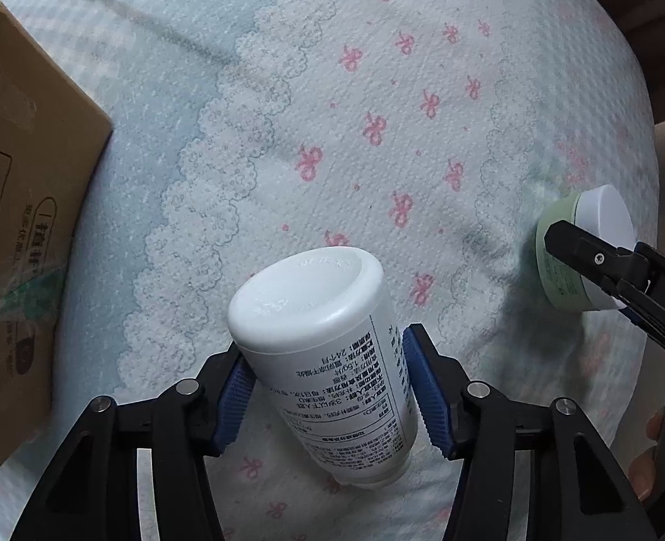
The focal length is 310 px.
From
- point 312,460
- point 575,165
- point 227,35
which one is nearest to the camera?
point 227,35

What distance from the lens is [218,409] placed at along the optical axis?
71 millimetres

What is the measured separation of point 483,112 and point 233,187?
14.3 centimetres

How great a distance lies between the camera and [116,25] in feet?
0.321

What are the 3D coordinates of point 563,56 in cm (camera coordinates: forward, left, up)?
(16.7, -20.4, 18.3)

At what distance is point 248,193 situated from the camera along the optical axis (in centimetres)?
12.7

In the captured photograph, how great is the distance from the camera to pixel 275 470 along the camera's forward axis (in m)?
0.138

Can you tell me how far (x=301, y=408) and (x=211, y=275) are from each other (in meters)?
0.071

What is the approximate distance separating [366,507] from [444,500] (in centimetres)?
5.9

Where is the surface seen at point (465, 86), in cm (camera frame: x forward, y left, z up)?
(14.5, -7.7, 10.5)

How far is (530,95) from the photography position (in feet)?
0.516

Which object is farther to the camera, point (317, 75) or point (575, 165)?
point (575, 165)

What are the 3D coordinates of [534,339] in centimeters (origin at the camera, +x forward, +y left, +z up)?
(16.7, -13.0, -4.7)

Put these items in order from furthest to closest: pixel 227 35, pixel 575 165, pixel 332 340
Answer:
pixel 575 165 → pixel 227 35 → pixel 332 340

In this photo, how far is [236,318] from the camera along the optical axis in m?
0.085

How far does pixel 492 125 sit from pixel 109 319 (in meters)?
0.228

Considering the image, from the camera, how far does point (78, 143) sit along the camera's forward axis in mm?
88

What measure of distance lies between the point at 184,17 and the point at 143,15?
27 millimetres

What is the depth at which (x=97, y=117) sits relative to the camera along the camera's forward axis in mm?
93

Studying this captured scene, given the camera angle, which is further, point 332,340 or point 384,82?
point 384,82

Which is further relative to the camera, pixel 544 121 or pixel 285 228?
pixel 544 121

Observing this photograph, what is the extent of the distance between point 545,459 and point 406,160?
134 millimetres

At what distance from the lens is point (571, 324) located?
0.574 ft
